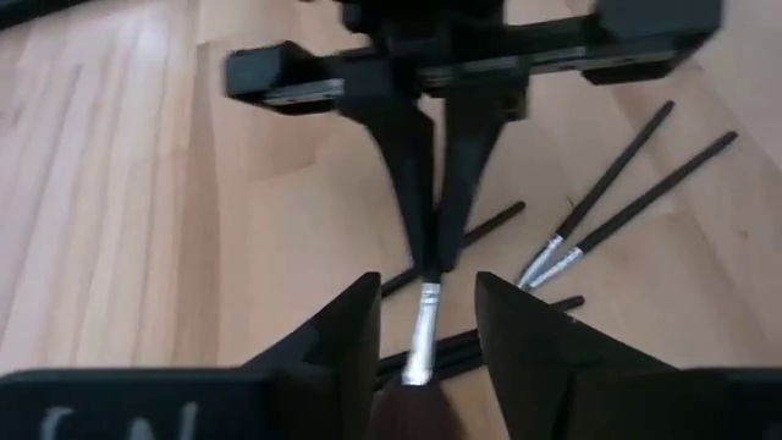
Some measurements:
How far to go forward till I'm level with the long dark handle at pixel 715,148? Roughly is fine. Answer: ~11 centimetres
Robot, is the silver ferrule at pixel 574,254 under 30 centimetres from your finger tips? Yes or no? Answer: yes
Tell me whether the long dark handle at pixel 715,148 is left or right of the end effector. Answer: right
